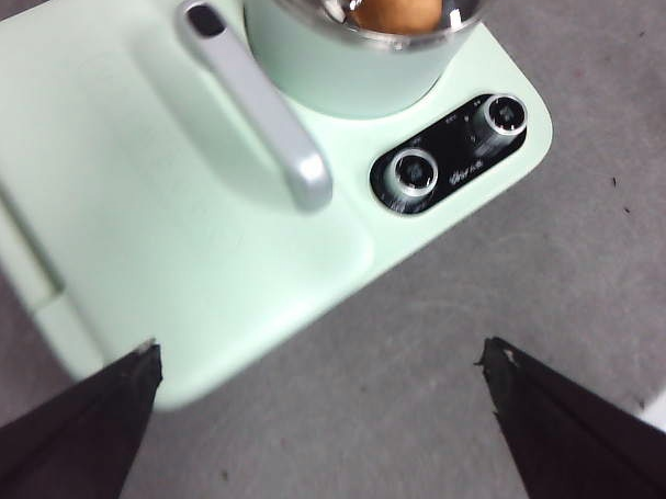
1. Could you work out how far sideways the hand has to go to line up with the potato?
Estimate: 1.7 in right.
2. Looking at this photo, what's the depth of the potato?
I'd say 11.5 in.
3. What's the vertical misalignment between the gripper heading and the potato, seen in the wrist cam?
I'd say 3.8 in up.
